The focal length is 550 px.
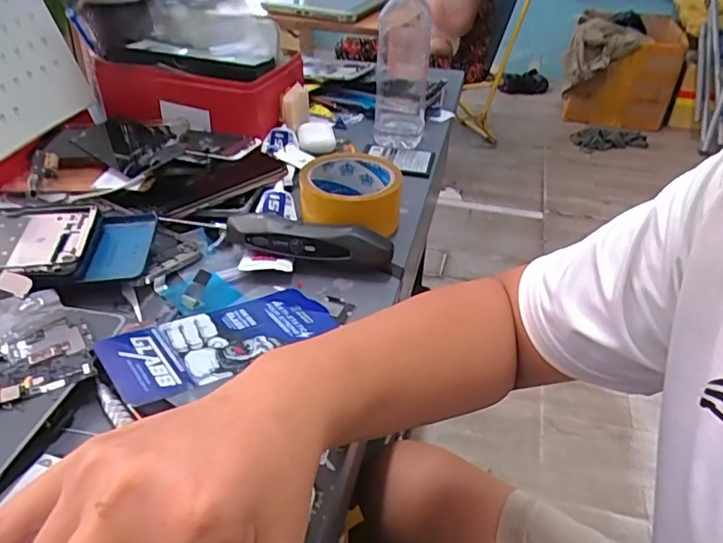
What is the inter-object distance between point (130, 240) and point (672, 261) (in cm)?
40.1

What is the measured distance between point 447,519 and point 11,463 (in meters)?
0.399

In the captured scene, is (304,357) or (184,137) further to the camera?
(184,137)

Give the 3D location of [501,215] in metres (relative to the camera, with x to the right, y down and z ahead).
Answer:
(0.502, -0.200, 1.965)

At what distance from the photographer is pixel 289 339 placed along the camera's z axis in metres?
0.401

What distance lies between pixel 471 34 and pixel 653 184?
0.947m

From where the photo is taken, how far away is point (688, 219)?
299 mm

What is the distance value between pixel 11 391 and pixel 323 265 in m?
0.235

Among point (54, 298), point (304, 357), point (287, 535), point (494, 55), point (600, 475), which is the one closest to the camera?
point (287, 535)

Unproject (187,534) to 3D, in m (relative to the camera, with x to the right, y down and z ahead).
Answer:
(-0.059, 0.089, 0.186)

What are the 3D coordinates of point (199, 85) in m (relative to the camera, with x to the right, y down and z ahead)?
(-0.186, -0.214, 0.632)

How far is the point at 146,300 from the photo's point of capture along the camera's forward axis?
438mm

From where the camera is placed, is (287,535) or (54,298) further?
(54,298)

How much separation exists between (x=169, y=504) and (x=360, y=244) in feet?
0.956

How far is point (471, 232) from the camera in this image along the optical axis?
6.203 feet

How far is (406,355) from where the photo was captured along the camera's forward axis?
0.317m

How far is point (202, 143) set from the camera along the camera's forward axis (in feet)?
1.939

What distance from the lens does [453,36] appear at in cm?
197.9

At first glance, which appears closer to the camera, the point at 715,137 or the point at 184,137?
the point at 184,137

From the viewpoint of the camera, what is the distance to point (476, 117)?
2271 millimetres

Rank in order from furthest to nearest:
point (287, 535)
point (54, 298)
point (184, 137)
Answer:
point (184, 137) > point (54, 298) > point (287, 535)

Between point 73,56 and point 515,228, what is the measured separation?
1.510 metres

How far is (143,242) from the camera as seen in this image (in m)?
0.461
